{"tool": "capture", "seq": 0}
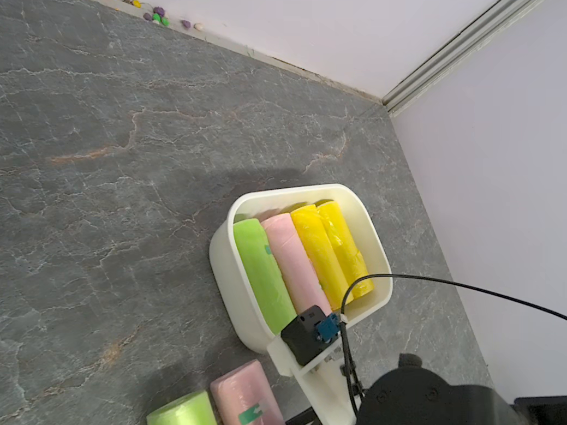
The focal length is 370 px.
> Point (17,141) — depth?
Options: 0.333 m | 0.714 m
0.333 m
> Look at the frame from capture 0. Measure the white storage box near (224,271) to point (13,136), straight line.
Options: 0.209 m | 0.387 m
0.209 m
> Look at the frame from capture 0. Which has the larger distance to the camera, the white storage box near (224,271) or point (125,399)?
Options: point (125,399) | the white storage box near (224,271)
the white storage box near (224,271)
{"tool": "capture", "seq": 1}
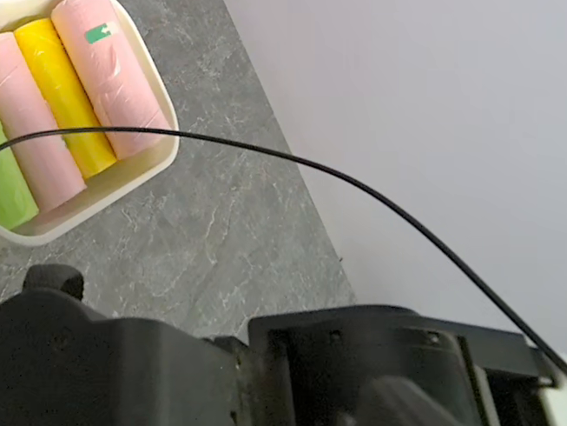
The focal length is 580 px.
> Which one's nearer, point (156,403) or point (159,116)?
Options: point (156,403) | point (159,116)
point (156,403)
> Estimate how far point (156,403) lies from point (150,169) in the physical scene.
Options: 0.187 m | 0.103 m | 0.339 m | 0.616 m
0.339 m
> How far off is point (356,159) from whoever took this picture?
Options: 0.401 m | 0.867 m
0.867 m
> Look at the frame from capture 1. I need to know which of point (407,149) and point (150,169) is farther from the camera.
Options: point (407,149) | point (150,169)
point (407,149)
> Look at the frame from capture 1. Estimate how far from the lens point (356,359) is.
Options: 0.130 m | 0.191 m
0.191 m
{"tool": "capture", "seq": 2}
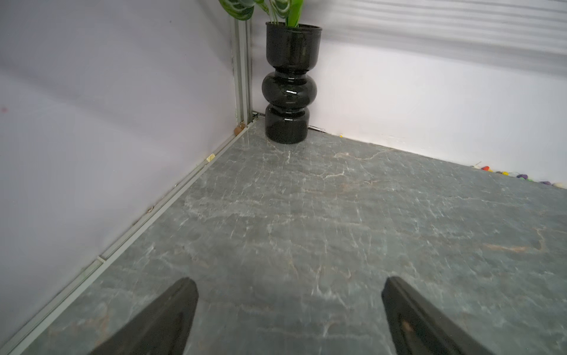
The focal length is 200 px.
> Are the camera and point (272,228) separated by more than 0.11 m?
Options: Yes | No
Yes
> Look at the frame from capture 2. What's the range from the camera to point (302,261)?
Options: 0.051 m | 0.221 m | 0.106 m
0.221 m
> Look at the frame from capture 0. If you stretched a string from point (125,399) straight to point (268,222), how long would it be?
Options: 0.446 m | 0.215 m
0.215 m
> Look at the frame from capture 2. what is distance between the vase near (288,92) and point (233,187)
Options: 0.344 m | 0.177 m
0.177 m
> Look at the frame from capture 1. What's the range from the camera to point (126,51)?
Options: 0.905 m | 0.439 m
0.439 m
